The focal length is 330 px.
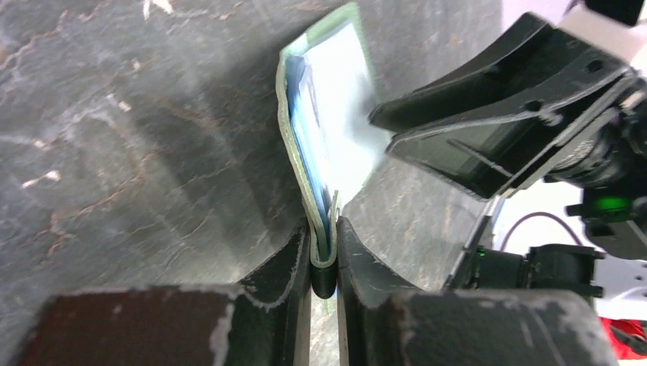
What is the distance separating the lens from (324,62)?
7.09 inches

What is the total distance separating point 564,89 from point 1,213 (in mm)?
237

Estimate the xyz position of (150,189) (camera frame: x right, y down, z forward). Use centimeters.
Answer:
(-6.8, 0.2, 12.4)

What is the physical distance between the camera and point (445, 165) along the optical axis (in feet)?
0.665

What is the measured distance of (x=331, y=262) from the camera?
113mm

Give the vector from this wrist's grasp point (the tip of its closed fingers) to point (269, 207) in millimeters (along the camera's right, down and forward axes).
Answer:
(-29, -6, 23)

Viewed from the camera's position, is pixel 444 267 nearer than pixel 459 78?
No

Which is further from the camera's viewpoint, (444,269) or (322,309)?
(444,269)

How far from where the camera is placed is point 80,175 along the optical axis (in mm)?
107

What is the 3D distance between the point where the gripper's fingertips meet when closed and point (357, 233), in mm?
96

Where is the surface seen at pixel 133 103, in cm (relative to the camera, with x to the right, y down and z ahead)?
(-7.0, -2.9, 11.7)

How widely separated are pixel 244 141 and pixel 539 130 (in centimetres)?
16.6

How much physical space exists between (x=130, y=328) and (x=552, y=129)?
0.216 m

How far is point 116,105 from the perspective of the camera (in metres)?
0.113

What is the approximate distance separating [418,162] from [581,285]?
31.8 cm

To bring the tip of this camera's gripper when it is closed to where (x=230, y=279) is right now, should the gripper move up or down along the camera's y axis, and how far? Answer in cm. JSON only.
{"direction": "down", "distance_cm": 2.7}

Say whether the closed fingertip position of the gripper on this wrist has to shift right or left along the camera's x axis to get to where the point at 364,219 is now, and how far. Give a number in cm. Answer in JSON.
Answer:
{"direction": "right", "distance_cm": 2.8}

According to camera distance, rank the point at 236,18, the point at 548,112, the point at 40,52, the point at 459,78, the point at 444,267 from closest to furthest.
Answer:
the point at 40,52 < the point at 236,18 < the point at 548,112 < the point at 459,78 < the point at 444,267

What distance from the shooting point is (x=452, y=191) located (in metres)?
0.400

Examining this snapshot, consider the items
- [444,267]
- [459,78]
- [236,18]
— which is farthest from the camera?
[444,267]

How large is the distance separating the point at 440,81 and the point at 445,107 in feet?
0.058

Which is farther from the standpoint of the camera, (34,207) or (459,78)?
(459,78)

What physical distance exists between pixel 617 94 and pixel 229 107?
19.6cm

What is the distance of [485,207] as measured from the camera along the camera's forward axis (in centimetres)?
54.0

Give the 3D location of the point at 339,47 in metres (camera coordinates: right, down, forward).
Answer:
(0.006, -0.079, 0.190)

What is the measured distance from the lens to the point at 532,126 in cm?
19.2

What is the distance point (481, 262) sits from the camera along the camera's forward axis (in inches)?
18.23
